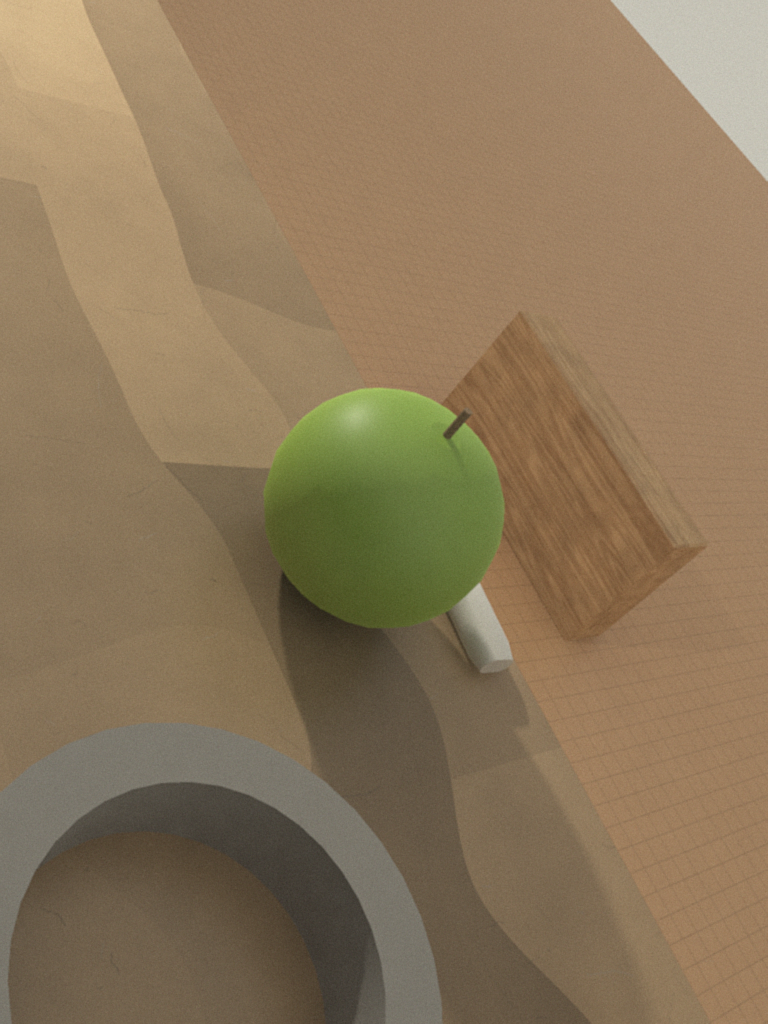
point (420, 903) z distance from camera:
26.4 cm.
front-most of point (483, 668), point (214, 750):
Point (214, 750).
point (205, 358) distance to camera:
35.4 cm.
further back: point (453, 323) or point (606, 625):
Point (453, 323).
measured distance point (205, 358) to point (606, 625):
159.7 cm.
camera depth of point (221, 822):
23.5 cm.
true distance point (483, 668) to point (221, 822):
11.5 cm.
